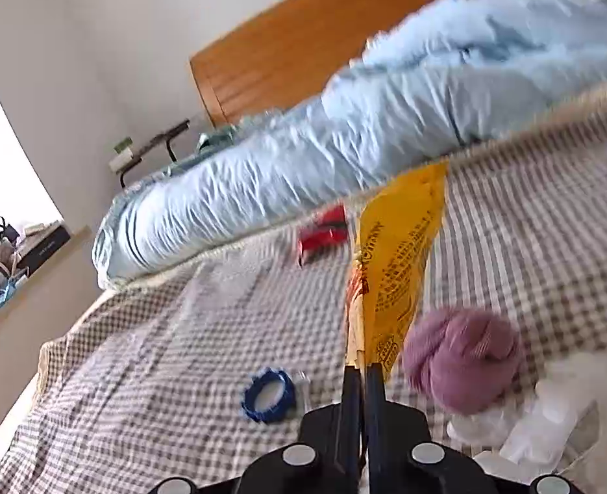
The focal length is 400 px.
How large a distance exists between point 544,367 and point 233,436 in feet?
0.874

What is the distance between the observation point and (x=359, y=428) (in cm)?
8.9

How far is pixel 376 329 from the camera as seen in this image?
123mm

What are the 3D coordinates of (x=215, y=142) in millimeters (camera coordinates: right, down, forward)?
(-277, -325, 1199)

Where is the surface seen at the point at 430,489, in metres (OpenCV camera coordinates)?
(0.024, 0.049, 0.067)

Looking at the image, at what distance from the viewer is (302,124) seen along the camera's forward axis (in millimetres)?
713

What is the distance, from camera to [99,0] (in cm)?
177.1

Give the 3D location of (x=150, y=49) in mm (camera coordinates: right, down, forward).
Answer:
(-857, -1058, 1867)

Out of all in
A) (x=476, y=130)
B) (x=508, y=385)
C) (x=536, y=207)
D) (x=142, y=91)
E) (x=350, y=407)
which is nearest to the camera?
(x=350, y=407)

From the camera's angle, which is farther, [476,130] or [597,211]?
[476,130]

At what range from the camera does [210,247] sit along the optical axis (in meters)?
0.826

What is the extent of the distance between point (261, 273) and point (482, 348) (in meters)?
0.425

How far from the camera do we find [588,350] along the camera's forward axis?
0.691 feet

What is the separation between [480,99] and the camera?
459mm

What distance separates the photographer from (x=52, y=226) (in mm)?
1634

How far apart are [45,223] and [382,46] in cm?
171.0

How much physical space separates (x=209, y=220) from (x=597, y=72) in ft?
2.349

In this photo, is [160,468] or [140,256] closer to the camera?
[160,468]

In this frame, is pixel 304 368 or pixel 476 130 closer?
pixel 304 368

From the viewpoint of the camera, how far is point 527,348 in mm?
244

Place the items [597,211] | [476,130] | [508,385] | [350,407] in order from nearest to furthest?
1. [350,407]
2. [508,385]
3. [597,211]
4. [476,130]

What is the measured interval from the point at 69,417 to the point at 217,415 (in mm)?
306

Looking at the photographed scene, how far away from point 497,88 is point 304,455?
515 mm
